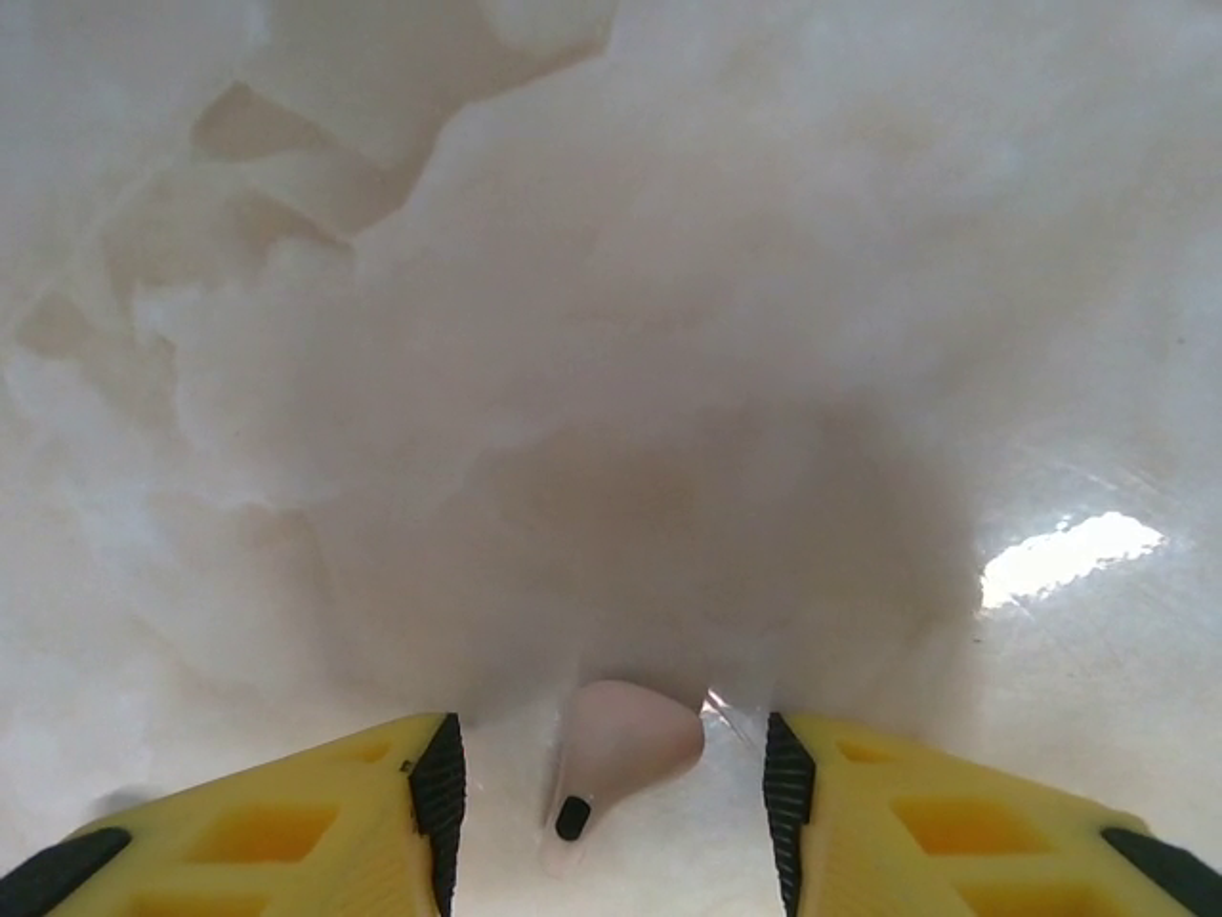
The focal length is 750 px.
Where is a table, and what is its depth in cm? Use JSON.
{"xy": [573, 287], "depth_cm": 8.0}
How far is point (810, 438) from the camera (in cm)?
8.1
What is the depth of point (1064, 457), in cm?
7.8
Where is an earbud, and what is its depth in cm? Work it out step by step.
Position in the image: (636, 734)
Edges: (574, 694), (636, 792)
Size in the image = sqrt((636 - 574)^2 + (792 - 694)^2) = 116 px
True size: about 1.4 cm
Distance from the camera = focal length * true size / size in the image = 750 * 1.4 / 116 = 9.1 cm
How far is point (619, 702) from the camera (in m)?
0.088
